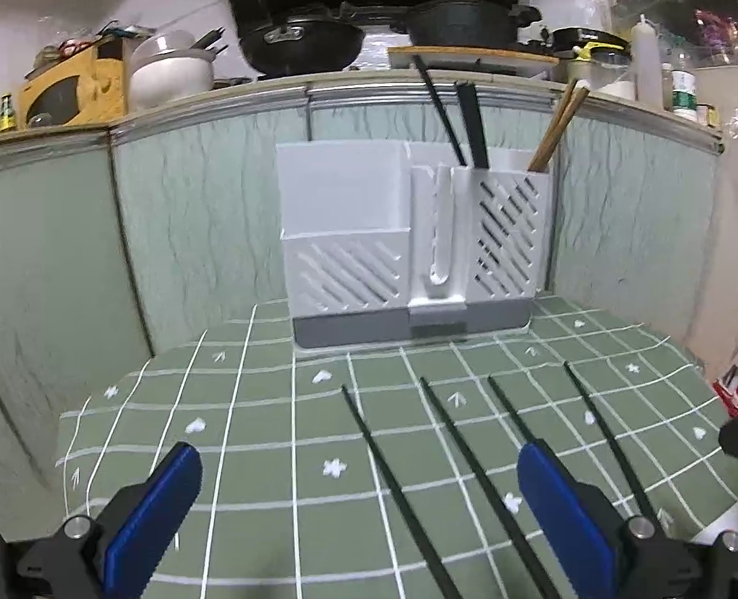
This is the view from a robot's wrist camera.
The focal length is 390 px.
the point at (211, 551) or the point at (449, 238) nearer to camera
the point at (211, 551)
Estimate the true distance between the point at (584, 278) and the point at (64, 318).
40.0 inches
Distance of the point at (201, 411) relative to the point at (227, 217)?
21.0 inches
At what distance from the camera does the point at (580, 147) appear?
23.3 inches
What's the depth of the point at (584, 278) in this frame?
27.0 inches
Assess if the point at (64, 318) is at a larger distance from the camera than the point at (201, 411).
yep
